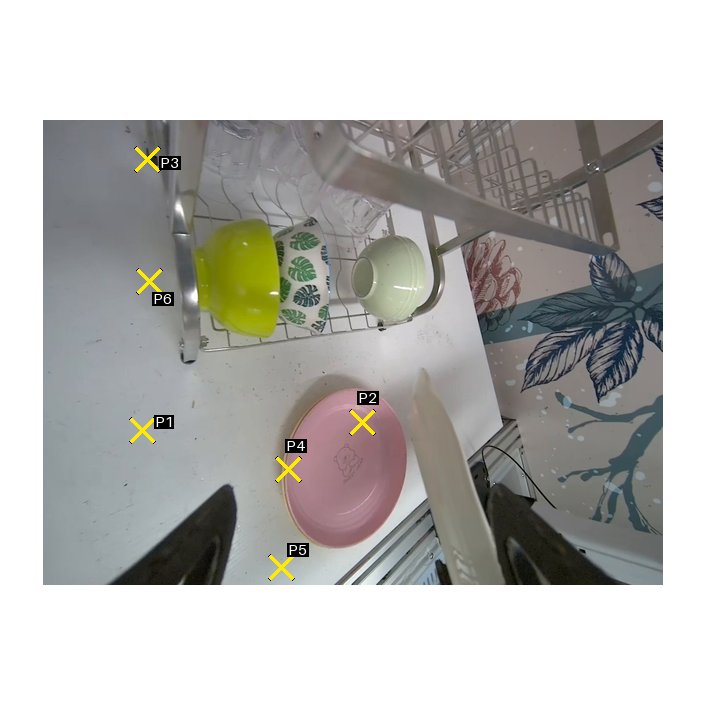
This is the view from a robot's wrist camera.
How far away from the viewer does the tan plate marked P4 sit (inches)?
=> 13.7 inches.
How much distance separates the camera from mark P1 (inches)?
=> 11.1 inches.
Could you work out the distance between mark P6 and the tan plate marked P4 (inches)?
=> 10.4 inches.
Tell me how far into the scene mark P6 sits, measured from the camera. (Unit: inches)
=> 11.9 inches.
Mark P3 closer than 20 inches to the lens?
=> Yes.
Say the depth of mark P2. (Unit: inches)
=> 16.5 inches.
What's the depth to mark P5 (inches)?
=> 13.6 inches.
